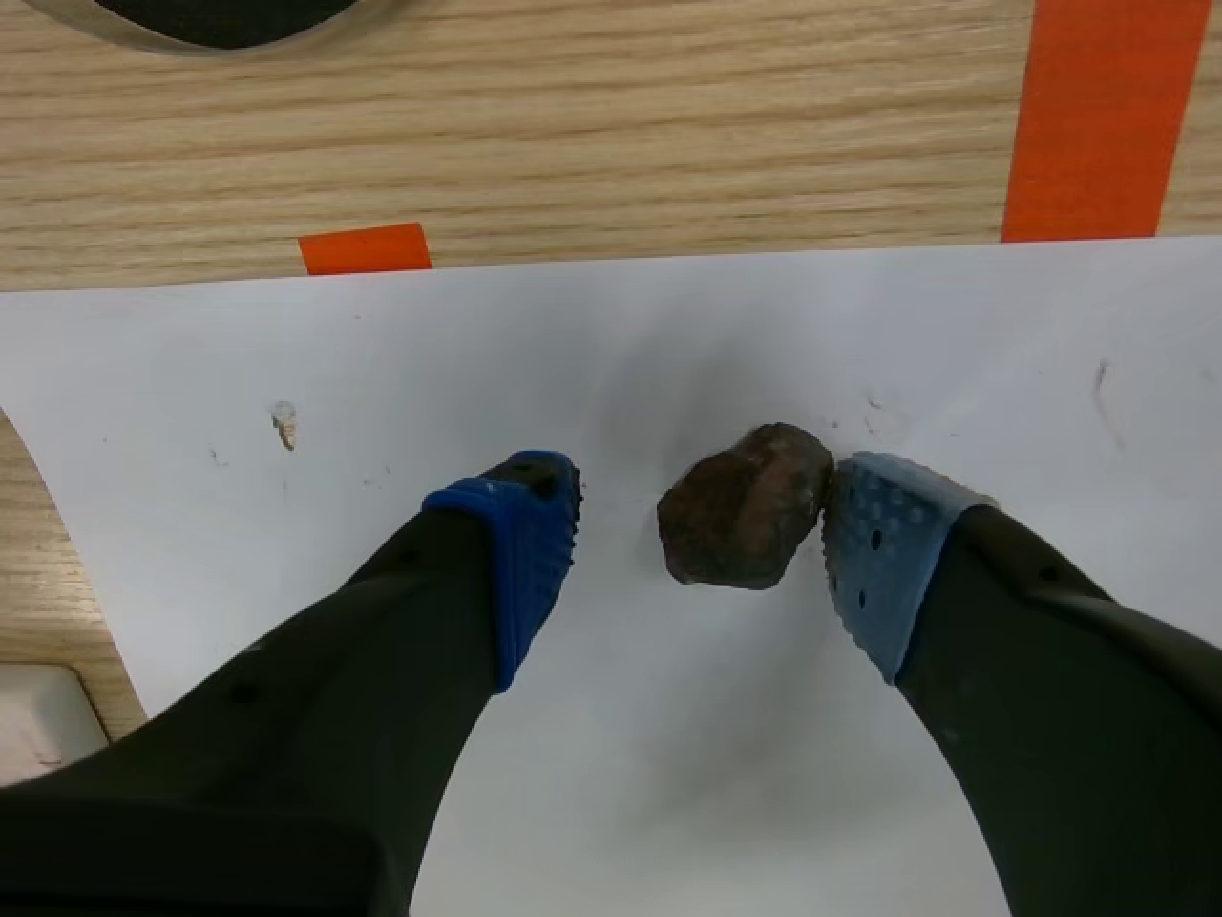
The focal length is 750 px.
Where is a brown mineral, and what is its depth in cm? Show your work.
Position in the image: (745, 507)
Opposite edges: (678, 581), (818, 440)
Size in pixels = √((818 − 678)² + (581 − 440)²) = 199 px
Real size ≈ 3.3 cm
Distance = focal length × real size / size in pixels = 750 × 3.3 / 199 = 12.4 cm
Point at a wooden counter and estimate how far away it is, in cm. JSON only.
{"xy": [573, 134], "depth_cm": 10.7}
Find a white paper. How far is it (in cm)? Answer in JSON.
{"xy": [764, 325], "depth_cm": 11.7}
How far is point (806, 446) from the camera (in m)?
0.122
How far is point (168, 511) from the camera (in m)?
0.144
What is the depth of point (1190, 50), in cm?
9.6
